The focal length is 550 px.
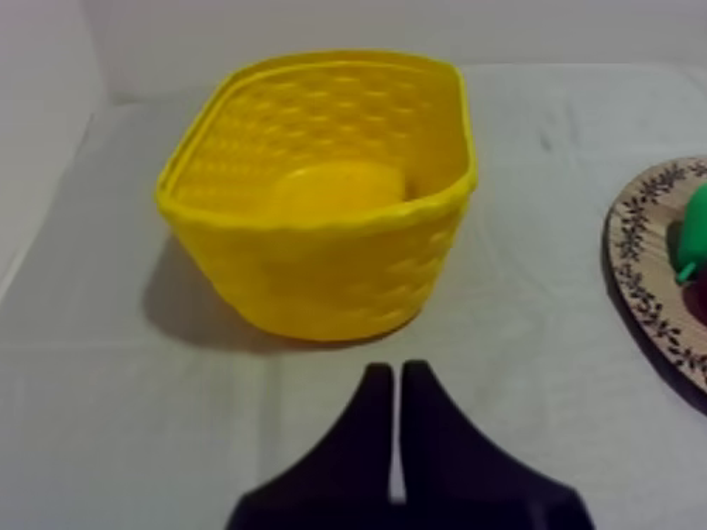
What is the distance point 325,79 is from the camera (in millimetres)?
452

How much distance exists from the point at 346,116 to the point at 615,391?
1.048 ft

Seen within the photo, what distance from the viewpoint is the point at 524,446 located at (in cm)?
29.0

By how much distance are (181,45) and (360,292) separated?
506 mm

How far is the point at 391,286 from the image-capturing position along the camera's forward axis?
0.316m

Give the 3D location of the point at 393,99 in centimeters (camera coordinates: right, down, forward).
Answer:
(3.3, -14.3, 45.6)

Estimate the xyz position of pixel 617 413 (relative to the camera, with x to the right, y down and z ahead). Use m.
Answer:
(0.160, 0.091, 0.296)

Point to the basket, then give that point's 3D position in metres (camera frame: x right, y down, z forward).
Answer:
(326, 198), at (-0.023, -0.058, 0.472)

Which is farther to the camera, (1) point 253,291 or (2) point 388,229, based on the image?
(1) point 253,291

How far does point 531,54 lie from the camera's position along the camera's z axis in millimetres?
654

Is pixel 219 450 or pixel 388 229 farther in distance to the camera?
pixel 219 450

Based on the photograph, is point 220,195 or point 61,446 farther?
point 220,195

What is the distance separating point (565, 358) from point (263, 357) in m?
0.199

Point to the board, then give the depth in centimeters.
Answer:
[642,303], 34.1 centimeters

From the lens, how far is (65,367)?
14.46 inches

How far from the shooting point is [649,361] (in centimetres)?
31.9

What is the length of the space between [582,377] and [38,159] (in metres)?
0.563

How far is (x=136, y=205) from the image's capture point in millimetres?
505

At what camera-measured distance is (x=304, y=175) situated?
49.4 centimetres
